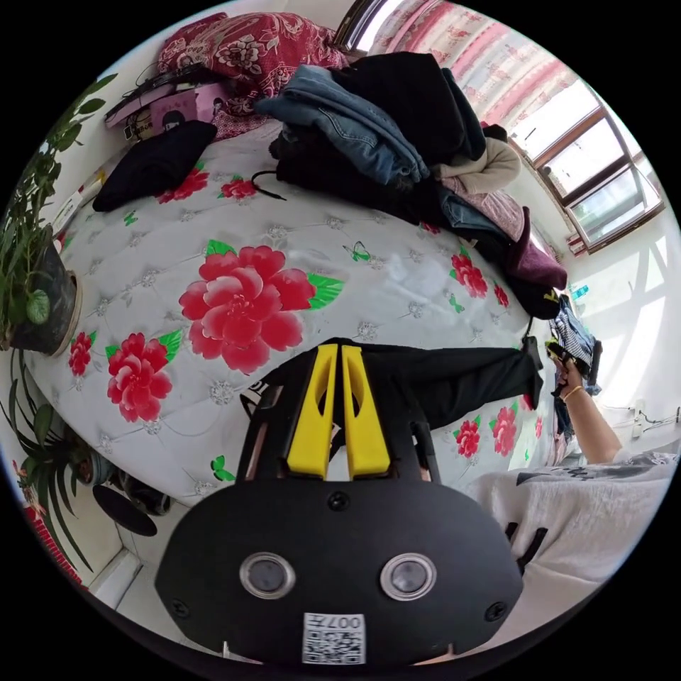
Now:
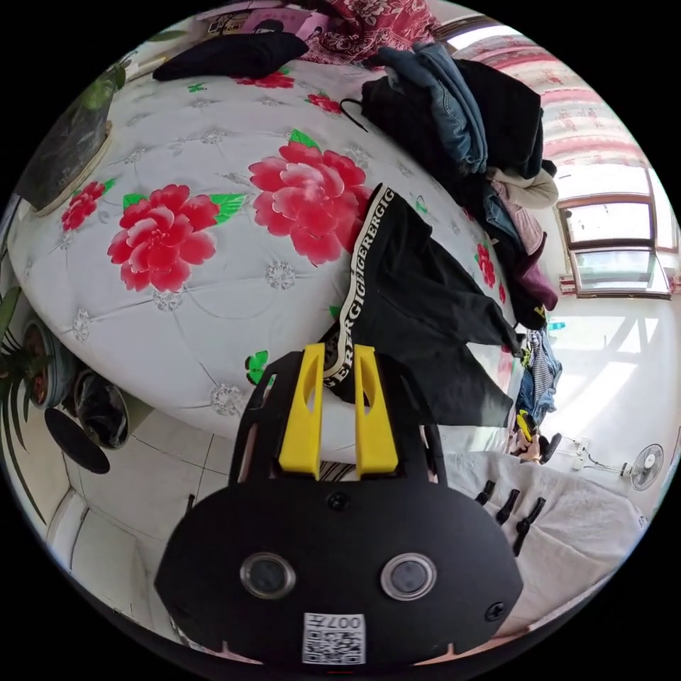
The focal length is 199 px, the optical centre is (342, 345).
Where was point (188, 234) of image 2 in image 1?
[152, 375]
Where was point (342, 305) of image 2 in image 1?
hidden
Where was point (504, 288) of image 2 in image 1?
[502, 288]
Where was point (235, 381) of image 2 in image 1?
[207, 479]
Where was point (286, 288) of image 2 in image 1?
[227, 402]
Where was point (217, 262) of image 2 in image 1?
[175, 394]
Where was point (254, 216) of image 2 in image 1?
[191, 347]
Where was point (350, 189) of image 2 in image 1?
[269, 282]
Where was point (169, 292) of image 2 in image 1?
[151, 422]
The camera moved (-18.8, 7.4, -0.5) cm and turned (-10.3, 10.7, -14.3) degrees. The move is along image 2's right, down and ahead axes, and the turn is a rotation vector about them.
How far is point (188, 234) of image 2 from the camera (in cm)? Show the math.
In image 1: (152, 375)
Lens distortion: too large to triangulate
Estimated depth ≈ 20.5 cm
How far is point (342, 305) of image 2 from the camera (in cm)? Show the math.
In image 1: hidden, so can't triangulate
Estimated depth ≈ 32.2 cm
